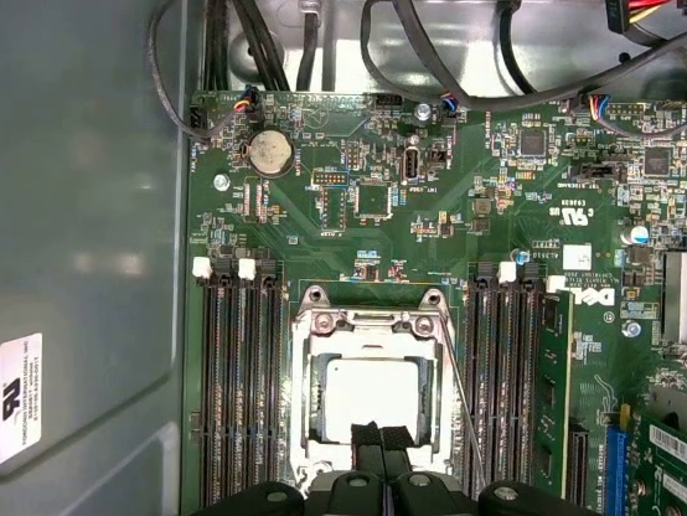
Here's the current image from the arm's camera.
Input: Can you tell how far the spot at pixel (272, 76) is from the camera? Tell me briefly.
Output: It's 0.24 m away.
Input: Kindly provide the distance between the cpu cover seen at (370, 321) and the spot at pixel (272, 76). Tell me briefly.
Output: It's about 0.13 m.
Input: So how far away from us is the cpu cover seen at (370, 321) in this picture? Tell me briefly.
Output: Roughly 0.23 m from the viewpoint.
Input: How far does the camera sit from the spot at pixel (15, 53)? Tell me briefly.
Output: About 0.12 m from the camera.
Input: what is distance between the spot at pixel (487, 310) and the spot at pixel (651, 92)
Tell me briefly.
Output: Straight line: 0.14 m.
